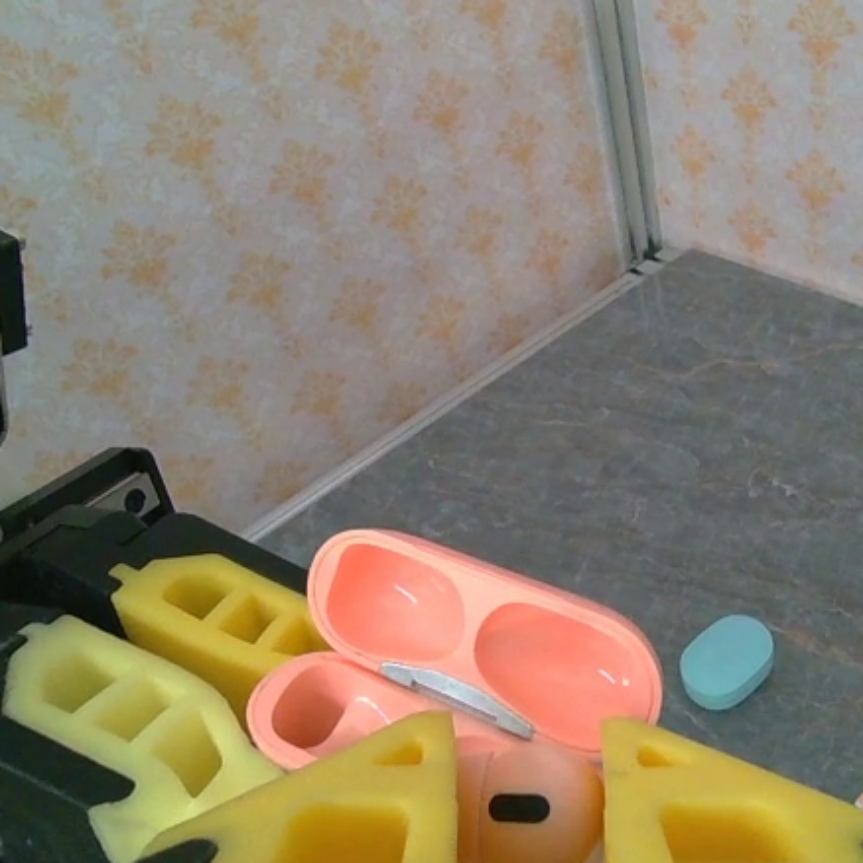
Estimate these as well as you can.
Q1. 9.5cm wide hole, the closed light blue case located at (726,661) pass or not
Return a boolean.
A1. True

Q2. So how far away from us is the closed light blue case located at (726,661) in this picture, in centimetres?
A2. Roughly 44.5cm from the viewpoint.

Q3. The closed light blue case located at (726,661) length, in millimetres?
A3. That's around 62mm.

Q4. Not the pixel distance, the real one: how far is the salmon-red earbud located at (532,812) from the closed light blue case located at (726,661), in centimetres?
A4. ~38.7cm

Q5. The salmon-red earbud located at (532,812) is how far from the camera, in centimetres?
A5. The salmon-red earbud located at (532,812) sits about 8.2cm away.

